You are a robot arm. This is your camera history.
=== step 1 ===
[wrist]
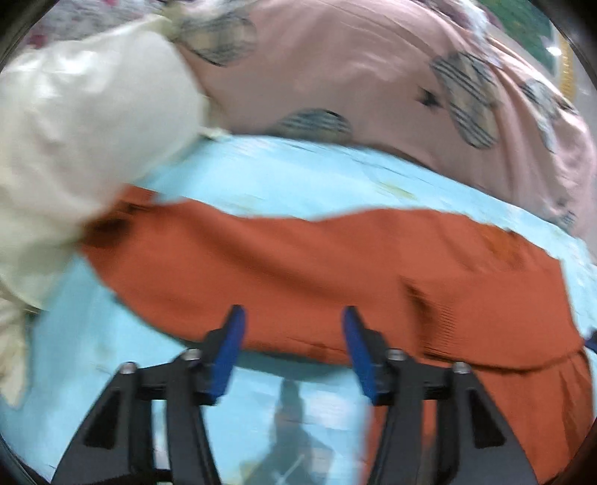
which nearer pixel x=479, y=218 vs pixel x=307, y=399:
pixel x=307, y=399
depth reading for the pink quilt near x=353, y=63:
0.276 m
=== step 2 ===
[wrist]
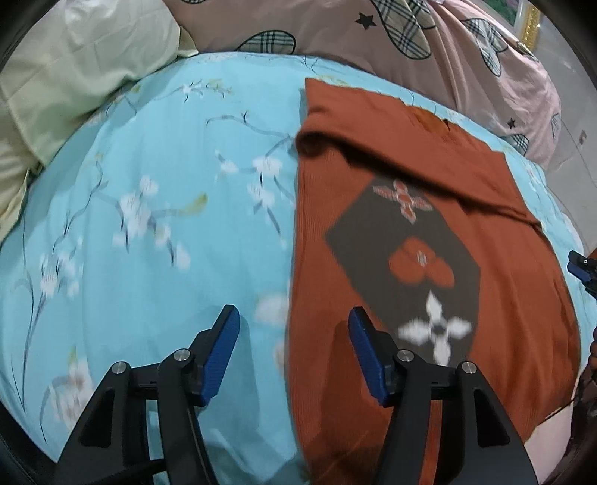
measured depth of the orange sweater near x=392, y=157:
0.203 m
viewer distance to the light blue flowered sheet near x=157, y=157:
0.182 m
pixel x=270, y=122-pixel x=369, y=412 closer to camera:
pixel x=369, y=412
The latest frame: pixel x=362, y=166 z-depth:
0.215 m
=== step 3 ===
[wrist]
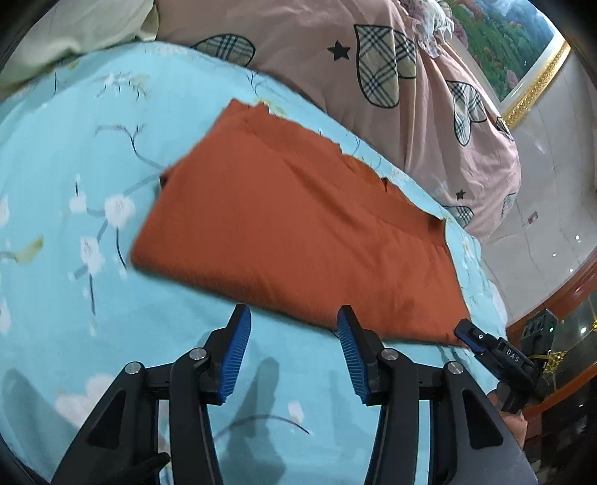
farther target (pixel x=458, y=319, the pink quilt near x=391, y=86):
the pink quilt near x=391, y=86
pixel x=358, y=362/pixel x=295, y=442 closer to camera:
pixel x=358, y=362
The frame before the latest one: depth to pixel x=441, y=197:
0.226 m
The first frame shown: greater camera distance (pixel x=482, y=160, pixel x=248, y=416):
pixel x=482, y=160
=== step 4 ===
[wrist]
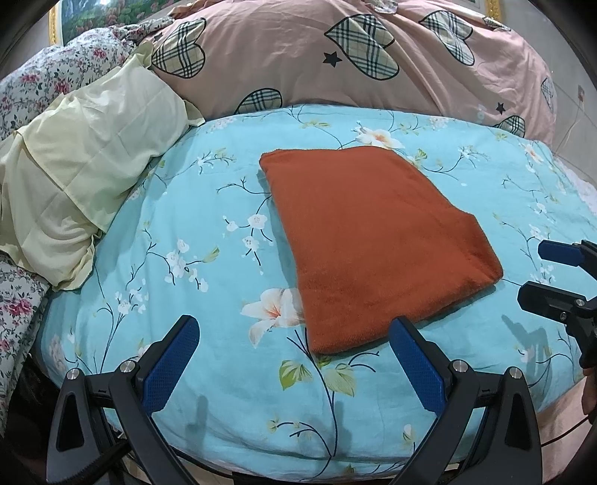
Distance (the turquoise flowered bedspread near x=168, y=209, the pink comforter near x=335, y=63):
0.505 m
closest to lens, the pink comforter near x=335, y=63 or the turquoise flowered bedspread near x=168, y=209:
the turquoise flowered bedspread
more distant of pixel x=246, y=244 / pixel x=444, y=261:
pixel x=246, y=244
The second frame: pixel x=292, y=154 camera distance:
0.216 m
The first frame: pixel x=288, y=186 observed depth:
0.299 m
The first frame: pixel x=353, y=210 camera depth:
0.264 m
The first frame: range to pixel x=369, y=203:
0.293 m
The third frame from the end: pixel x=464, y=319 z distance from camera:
0.139 m
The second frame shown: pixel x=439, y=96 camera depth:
0.409 m
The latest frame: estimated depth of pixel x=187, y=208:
0.346 m
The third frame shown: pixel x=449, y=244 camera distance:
0.501 m
